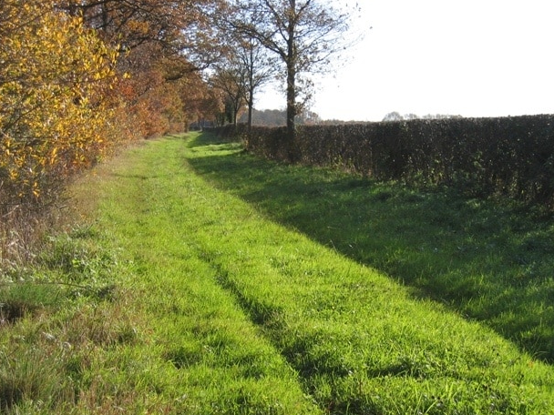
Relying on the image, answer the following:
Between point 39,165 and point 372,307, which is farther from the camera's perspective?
point 39,165

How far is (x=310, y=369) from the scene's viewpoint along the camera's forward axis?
4064mm

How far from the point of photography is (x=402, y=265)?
6927 mm

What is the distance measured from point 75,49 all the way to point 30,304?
3886 mm

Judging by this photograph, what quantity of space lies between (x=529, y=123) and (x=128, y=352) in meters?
8.95

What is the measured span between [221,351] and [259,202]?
8.38 m

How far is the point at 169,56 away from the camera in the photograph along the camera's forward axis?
2338 cm

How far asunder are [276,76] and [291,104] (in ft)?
4.85

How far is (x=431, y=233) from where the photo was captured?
8.44 metres

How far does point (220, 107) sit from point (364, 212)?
51.6m

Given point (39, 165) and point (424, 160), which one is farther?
point (424, 160)

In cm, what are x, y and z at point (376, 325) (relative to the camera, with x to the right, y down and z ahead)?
(100, 119, 475)

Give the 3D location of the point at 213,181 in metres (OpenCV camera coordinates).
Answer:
(-2.29, -0.94, 17.15)

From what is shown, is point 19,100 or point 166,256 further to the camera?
point 166,256

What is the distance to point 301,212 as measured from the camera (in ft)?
35.5

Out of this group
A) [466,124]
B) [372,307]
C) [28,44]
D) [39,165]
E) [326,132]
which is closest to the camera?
[372,307]

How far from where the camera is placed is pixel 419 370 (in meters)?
3.92

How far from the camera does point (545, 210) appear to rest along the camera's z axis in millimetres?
8927

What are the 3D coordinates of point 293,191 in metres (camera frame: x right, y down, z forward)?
(0.49, -0.46, 13.74)

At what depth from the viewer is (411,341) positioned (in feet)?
14.4

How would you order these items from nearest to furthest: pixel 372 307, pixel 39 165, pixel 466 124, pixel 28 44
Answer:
pixel 372 307
pixel 28 44
pixel 39 165
pixel 466 124

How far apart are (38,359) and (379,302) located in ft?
11.5

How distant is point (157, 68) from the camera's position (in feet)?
80.4
